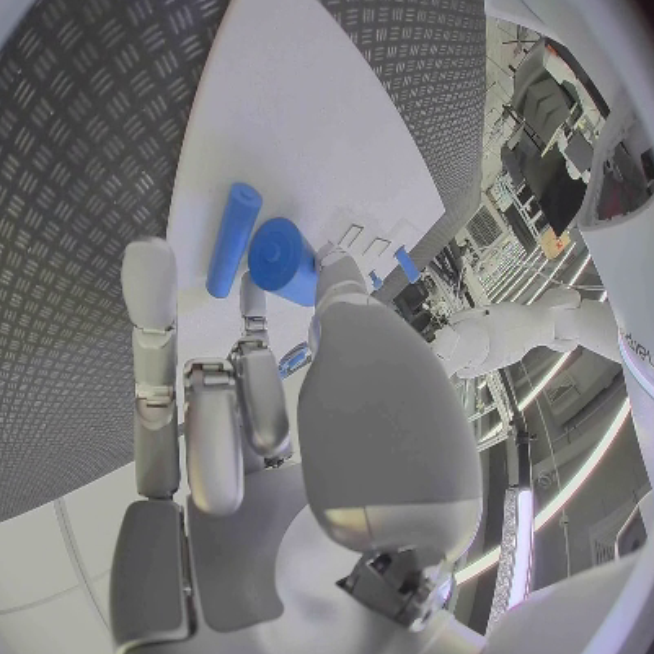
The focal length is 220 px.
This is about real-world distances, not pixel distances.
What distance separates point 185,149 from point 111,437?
28.5cm

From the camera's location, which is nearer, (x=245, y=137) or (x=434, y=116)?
(x=245, y=137)

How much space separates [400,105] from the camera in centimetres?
11.5

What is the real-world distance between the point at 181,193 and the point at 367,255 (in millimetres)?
214

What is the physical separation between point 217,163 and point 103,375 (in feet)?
0.489

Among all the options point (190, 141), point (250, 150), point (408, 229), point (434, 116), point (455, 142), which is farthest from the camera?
point (408, 229)

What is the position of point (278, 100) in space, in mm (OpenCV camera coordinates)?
(-18, -75, 72)

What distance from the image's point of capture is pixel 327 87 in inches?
3.11

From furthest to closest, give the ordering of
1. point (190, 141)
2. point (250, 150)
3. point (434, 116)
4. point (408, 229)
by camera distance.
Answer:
point (408, 229), point (434, 116), point (250, 150), point (190, 141)

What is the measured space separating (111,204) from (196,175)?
3.6 centimetres

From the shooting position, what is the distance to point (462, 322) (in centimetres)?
39.0

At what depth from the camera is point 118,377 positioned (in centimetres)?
12.2

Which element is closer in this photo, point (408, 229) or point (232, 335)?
point (232, 335)

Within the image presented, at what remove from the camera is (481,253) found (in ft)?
7.515

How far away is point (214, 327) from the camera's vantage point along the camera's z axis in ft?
0.524

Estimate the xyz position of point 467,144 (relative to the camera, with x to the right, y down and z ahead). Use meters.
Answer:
(0.177, -0.178, 0.210)

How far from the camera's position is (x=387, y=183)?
16.9 cm

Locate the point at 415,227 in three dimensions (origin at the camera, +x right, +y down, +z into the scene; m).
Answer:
(0.129, -0.115, 0.298)

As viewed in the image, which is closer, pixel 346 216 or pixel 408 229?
pixel 346 216

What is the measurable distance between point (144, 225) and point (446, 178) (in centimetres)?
33.0

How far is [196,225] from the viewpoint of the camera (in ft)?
0.294

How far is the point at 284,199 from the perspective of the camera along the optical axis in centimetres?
11.6

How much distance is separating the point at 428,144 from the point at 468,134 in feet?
0.288
